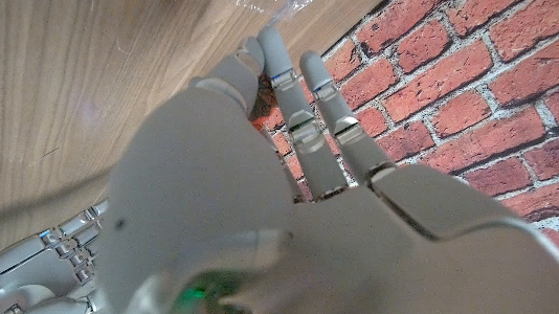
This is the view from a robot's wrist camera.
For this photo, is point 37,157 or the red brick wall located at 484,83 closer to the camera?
point 37,157

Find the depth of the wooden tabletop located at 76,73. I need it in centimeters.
18.1

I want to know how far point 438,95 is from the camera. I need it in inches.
18.1

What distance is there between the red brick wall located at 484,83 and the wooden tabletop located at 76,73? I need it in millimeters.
585

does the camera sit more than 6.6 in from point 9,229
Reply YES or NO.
YES

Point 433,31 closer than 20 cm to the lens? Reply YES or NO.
NO

